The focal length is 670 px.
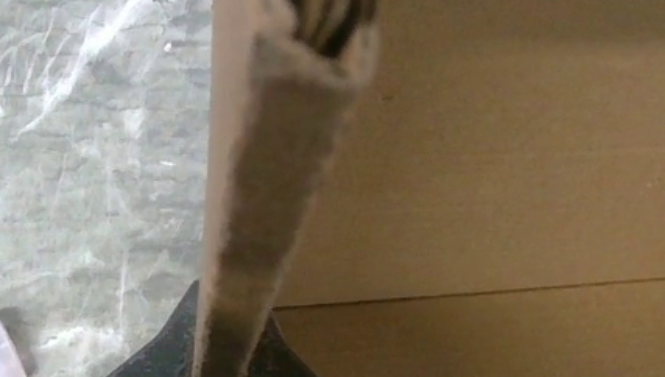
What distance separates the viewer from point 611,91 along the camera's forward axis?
0.501ft

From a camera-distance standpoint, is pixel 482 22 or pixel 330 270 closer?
pixel 482 22

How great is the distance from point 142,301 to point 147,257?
0.01 meters

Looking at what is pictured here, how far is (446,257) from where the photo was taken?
20.0 centimetres

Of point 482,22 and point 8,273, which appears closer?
point 482,22

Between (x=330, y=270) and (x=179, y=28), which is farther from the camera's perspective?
(x=179, y=28)

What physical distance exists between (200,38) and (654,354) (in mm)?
190

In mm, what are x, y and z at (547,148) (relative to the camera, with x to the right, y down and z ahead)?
(50, -9, 166)

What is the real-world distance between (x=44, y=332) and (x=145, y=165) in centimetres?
6.3

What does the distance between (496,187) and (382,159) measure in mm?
35

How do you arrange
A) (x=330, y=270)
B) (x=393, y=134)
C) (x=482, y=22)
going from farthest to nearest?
(x=330, y=270)
(x=393, y=134)
(x=482, y=22)

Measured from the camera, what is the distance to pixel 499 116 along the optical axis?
153 millimetres

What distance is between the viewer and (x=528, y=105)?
152mm

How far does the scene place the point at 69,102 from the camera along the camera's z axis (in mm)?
223

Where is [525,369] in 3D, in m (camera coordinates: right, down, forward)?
(0.061, 0.058, 0.220)

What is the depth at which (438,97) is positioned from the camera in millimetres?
146

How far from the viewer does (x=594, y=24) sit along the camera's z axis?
0.14 meters

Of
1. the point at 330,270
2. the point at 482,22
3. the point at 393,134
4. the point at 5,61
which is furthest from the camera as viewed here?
the point at 5,61

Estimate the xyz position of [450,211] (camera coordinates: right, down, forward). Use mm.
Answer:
(31, 6, 181)

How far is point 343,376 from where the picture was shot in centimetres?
20.5

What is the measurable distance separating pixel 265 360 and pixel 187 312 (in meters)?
0.03

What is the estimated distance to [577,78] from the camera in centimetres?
14.8

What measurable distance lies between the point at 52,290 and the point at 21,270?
12 millimetres
